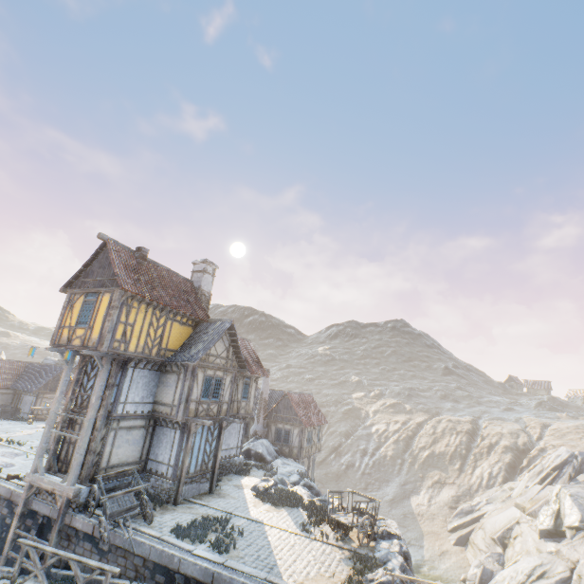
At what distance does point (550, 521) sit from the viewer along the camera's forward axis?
26.0 meters

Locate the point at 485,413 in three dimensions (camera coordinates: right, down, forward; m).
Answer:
(43.52, 27.55, 66.94)

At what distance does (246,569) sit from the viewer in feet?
34.0

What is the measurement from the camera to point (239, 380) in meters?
22.4

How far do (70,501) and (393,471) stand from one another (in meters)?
47.2

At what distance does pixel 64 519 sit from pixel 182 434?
552 cm

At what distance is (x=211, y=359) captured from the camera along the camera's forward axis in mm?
18454

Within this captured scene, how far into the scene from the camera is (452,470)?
150 feet

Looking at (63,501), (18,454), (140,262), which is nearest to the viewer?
(63,501)

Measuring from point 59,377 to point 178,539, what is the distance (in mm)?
32852

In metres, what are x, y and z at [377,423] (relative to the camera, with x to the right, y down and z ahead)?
(18.00, 27.72, 62.85)

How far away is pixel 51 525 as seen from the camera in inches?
538

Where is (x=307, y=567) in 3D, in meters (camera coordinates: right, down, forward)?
(0.58, 10.23, 11.06)

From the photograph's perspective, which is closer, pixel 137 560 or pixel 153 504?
pixel 137 560

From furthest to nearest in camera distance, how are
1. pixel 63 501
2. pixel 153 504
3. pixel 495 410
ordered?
pixel 495 410, pixel 153 504, pixel 63 501

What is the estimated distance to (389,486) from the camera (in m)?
44.7

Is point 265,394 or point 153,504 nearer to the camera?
point 153,504

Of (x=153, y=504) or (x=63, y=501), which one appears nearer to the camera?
(x=63, y=501)

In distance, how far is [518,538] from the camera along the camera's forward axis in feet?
91.7

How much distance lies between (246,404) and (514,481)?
42365 millimetres

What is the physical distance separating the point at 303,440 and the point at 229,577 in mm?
20158

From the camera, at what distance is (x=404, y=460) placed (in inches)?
1982

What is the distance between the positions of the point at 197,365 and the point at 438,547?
35542 millimetres
